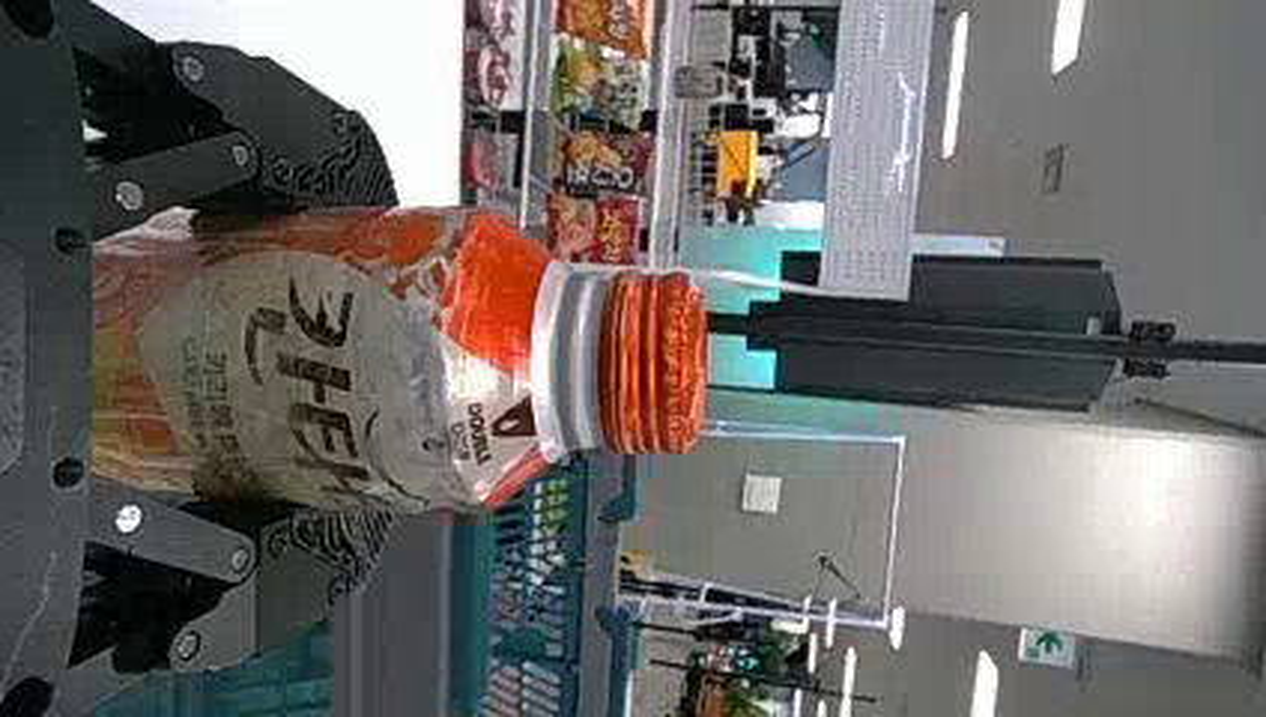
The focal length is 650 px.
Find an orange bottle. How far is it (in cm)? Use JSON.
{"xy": [356, 357], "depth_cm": 12.1}
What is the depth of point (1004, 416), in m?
2.110
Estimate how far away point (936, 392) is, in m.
1.503
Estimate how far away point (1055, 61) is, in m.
3.801
